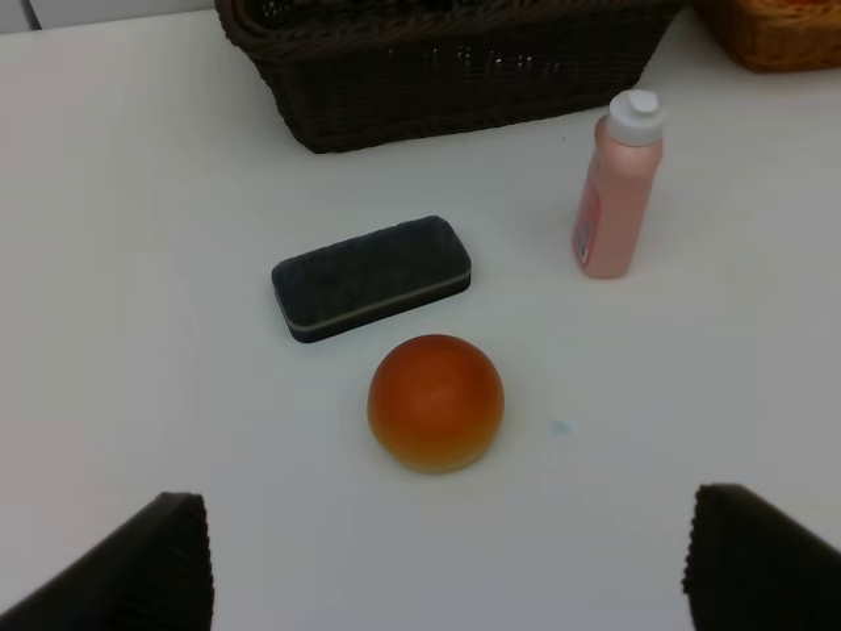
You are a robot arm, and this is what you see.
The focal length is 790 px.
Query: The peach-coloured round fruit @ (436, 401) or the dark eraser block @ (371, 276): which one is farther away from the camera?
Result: the dark eraser block
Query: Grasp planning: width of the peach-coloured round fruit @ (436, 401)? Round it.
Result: approx. 7 cm
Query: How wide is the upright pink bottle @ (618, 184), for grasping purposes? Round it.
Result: approx. 4 cm
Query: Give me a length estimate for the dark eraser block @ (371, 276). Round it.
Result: approx. 11 cm
